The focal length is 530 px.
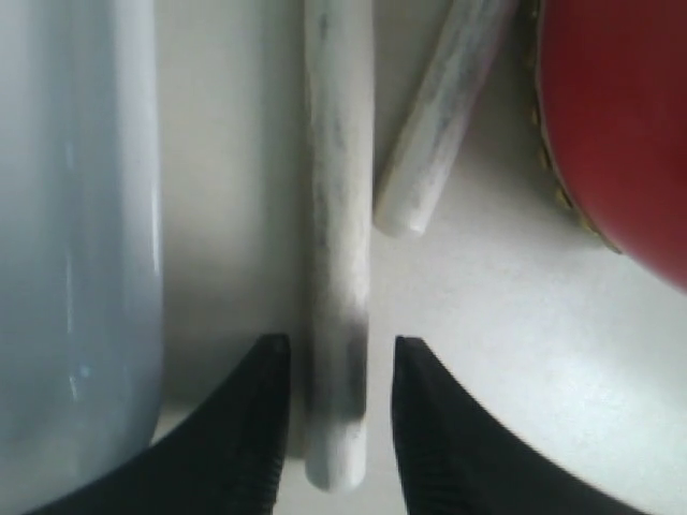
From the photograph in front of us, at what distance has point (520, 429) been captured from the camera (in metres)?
0.159

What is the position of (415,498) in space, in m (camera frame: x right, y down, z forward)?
(0.013, 0.047, 0.094)

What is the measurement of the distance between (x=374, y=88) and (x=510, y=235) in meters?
0.060

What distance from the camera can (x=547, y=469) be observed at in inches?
2.76

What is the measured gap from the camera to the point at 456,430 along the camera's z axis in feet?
0.261

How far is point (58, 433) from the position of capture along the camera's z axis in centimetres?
10.7

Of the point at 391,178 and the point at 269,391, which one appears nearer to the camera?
the point at 269,391

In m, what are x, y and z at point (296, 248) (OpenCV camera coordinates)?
(-0.010, 0.003, 0.121)

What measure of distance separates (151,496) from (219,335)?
58 mm

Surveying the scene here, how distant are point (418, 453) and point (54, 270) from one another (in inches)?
2.98

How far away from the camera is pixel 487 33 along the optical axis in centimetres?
11.9

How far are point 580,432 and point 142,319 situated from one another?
0.457 ft

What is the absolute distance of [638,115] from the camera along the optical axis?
0.099m

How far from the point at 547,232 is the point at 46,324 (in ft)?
0.408

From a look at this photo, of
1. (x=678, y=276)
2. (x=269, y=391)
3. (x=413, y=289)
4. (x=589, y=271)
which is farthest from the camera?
(x=589, y=271)

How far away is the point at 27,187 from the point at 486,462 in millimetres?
90

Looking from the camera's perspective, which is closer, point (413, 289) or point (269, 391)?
point (269, 391)

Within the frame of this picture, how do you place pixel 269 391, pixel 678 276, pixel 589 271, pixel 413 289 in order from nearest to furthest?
pixel 269 391 → pixel 678 276 → pixel 413 289 → pixel 589 271

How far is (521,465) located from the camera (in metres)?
0.071

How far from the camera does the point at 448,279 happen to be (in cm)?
13.8

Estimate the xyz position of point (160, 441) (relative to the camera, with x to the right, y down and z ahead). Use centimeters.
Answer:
(-2.5, 2.9, 7.4)

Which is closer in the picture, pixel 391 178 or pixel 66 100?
pixel 66 100

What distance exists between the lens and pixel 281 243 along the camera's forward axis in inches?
4.68
